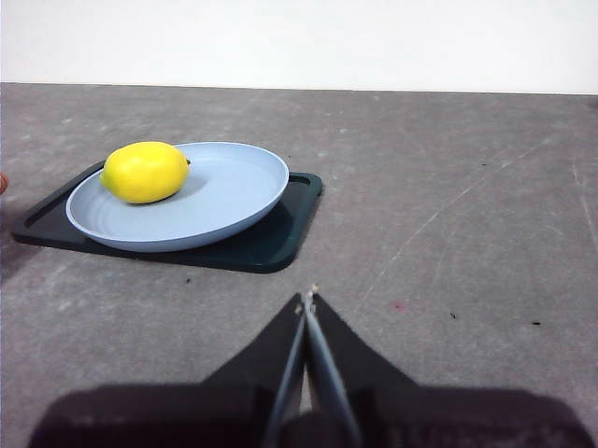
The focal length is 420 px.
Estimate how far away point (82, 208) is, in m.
0.382
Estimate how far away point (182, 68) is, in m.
0.784
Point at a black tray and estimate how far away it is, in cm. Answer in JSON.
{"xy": [264, 247], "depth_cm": 35.1}
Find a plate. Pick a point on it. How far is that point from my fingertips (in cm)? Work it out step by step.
Where the fingertips would meet: pixel (309, 323), depth: about 12.3 cm
Plate: pixel (235, 182), depth: about 43.9 cm
Forward = object depth - fingertip depth = 43.9 - 12.3 = 31.6 cm
Right of the fingertips: about -7.5 cm
Down from the fingertips: about -7.2 cm
Total distance = sqrt(forward^2 + right^2 + down^2) = sqrt(31.6^2 + (-7.5)^2 + (-7.2)^2) = 33.3 cm
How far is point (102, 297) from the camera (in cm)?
31.6
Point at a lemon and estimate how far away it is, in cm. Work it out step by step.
Pixel: (144, 172)
Opposite edges: (144, 142), (144, 203)
Size in the image = 203 - 142 = 61 px
Physical size: about 5.8 cm
Distance from the camera = focal length * physical size / size in the image = 420 * 5.8 / 61 = 39.9 cm
